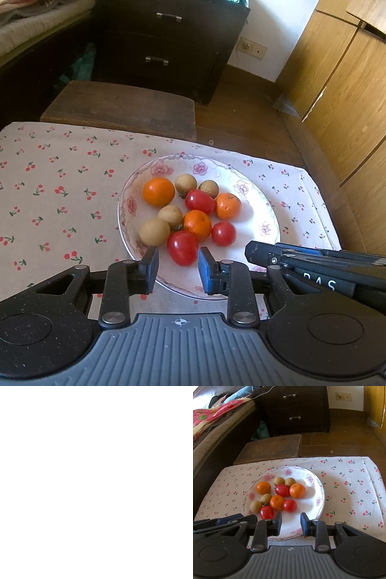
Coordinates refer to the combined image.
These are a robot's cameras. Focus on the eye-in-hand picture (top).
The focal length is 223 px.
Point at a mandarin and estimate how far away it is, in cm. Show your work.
Location: (197, 225)
Edges: (186, 213), (209, 235)
Size in pixels = √((209 - 186)² + (235 - 213)²) = 32 px
Physical size ≈ 3.4 cm
Distance = focal length · physical size / size in pixels = 223 · 3.4 / 32 = 23.7 cm
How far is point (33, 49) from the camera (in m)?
0.321
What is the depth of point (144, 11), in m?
0.579
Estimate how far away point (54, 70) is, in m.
0.463
